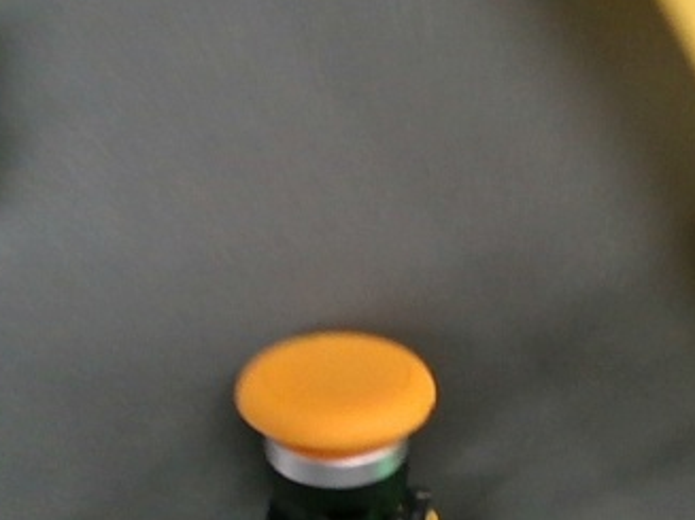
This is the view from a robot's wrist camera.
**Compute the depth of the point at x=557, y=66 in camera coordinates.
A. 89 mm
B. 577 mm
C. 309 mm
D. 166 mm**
D

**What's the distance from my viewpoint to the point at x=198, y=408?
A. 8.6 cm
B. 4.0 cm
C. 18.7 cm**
C

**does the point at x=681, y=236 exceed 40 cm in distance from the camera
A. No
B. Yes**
A

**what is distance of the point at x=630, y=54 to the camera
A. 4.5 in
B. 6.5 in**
B

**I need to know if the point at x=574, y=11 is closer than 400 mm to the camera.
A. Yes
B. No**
A

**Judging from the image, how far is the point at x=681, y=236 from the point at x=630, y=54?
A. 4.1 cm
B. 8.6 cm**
A

